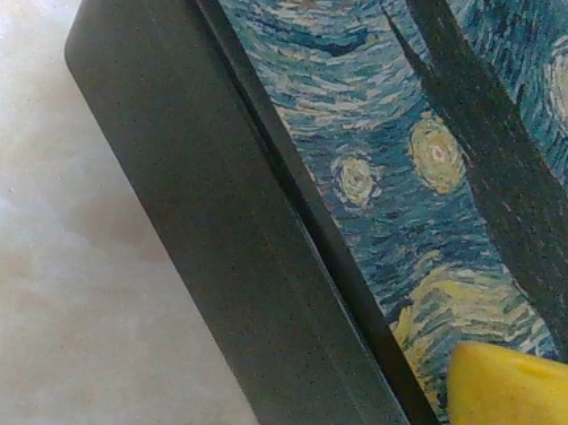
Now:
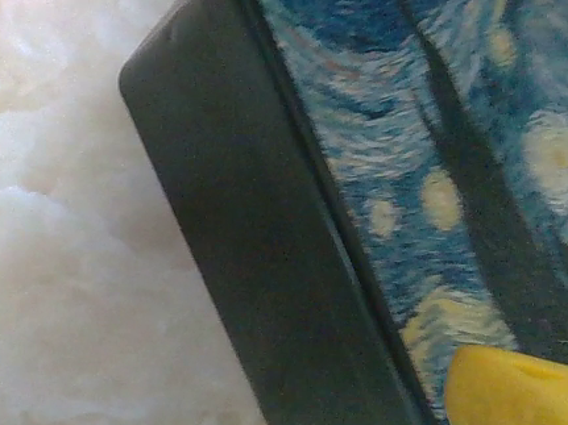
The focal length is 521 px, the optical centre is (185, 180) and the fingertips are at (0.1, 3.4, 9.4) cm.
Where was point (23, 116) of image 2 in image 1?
out of view
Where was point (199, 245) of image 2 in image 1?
[166, 233]
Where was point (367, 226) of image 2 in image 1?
[336, 192]
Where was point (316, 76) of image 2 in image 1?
[255, 5]
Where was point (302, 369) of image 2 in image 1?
[290, 373]
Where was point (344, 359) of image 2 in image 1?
[330, 366]
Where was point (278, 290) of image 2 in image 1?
[254, 279]
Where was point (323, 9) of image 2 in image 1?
out of view
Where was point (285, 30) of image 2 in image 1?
out of view
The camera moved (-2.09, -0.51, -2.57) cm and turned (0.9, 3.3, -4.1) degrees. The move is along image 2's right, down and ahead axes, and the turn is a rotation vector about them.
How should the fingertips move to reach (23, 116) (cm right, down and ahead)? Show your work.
In image 1: out of view, so can't triangulate
Depth by eye ≈ 17.3 cm
Right of the camera = (x − centre x) × depth ÷ focal length = (23 − 185) × 17.3 ÷ 521 = -5.4 cm
Down from the camera = (y − centre y) × depth ÷ focal length = (116 − 180) × 17.3 ÷ 521 = -2.1 cm
Offset = (right, down, depth) − fingertips = (-5.4, -2.1, 17.3) − (0.1, 3.4, 9.4) = (-5.5, -5.5, 7.9) cm
Between the fingers? no
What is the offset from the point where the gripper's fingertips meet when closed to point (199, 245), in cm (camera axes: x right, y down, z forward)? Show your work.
In image 1: (166, 233)
Lens distortion: small
With the camera's turn undone = (166, 233) rotated by (-0.9, -3.3, 4.1) degrees = (132, 239)
Parallax in x = 132 − 199 = -67 px
Pixels from centre = 132 − 185 = -53 px
Depth = (focal length × move right − pixels from centre × move ahead) ÷ parallax = (521 × (-2.09) − (-53) × (-2.57)) ÷ (-67) = (-1088.89 − 136.21) ÷ (-67) = -1225.1 ÷ (-67) = 18.3 cm
Right of the camera = (x − centre x) × depth ÷ focal length = (199 − 185) × 18.3 ÷ 521 = 0.5 cm
Down from the camera = (y − centre y) × depth ÷ focal length = (245 − 180) × 18.3 ÷ 521 = 2.3 cm
Offset = (right, down, depth) − fingertips = (0.5, 2.3, 18.3) − (0.1, 3.4, 9.4) = (0.4, -1.1, 8.9) cm
Between the fingers? no
